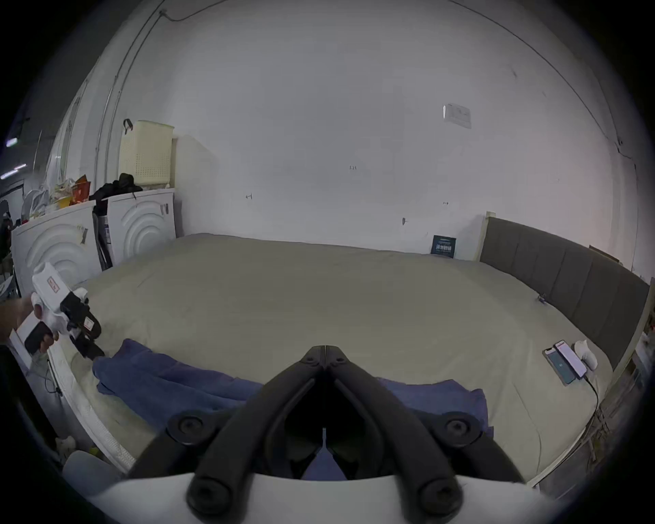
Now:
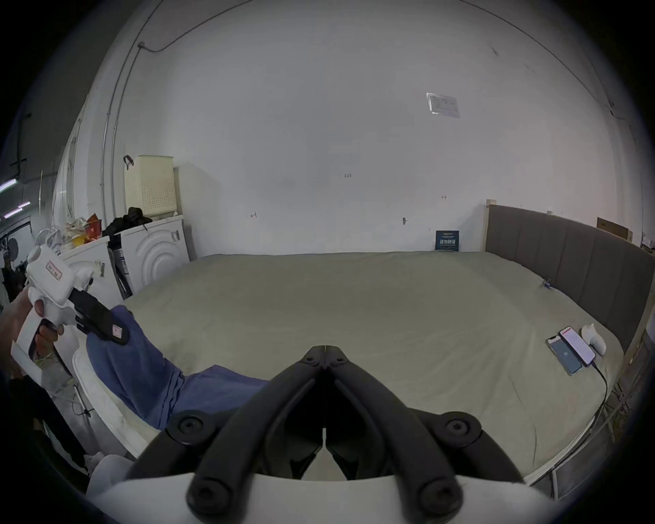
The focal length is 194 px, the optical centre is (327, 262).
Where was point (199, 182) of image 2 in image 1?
[197, 155]
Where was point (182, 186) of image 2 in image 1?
[179, 158]
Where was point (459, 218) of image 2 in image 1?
[457, 226]
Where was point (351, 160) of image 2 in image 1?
[358, 152]
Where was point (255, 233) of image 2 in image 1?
[248, 215]
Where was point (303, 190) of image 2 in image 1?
[305, 176]
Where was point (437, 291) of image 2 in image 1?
[437, 294]
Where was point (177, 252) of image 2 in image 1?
[164, 226]
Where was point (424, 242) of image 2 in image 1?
[420, 245]
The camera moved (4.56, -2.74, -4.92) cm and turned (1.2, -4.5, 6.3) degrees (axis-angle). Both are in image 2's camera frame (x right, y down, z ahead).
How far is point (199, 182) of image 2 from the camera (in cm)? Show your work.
Same point in image 1: (197, 155)
Lens distortion: too large to triangulate
Estimated depth ≈ 118.6 cm
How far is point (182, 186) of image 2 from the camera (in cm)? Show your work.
Same point in image 1: (179, 158)
Lens distortion: too large to triangulate
Estimated depth ≈ 120.8 cm
